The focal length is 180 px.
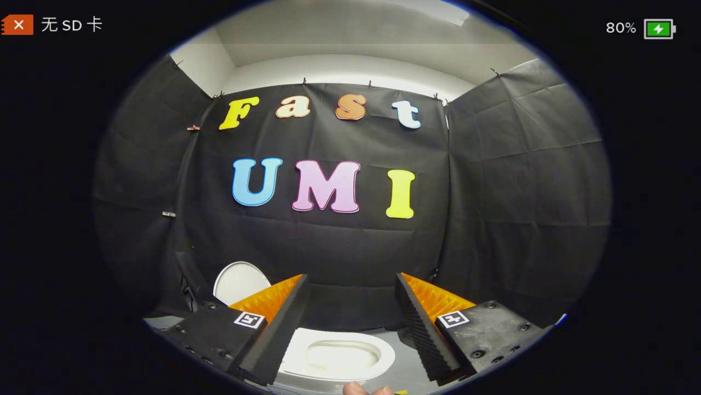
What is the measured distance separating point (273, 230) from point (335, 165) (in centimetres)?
55.6

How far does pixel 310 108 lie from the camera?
3.333ft

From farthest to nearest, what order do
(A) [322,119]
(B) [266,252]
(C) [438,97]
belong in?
(C) [438,97] > (A) [322,119] > (B) [266,252]

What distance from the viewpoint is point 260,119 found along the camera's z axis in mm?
958

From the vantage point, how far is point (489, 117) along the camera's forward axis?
72.4 centimetres

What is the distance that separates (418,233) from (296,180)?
2.624 feet

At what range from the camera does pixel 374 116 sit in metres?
1.056

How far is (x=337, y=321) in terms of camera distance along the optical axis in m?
0.910

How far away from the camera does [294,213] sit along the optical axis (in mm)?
939

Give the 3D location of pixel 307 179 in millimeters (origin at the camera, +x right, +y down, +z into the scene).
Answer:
(-271, -139, 965)

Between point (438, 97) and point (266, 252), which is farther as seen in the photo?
point (438, 97)

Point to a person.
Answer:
(355,388)

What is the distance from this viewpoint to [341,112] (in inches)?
40.80

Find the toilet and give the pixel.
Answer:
(334, 356)

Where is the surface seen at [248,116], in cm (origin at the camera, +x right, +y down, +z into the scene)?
(-76.7, -69.3, 94.2)

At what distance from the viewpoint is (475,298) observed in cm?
67.1

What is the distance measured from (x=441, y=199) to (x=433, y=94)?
1094mm

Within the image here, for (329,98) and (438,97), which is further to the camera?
(438,97)

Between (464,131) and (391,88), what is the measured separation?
2.293ft
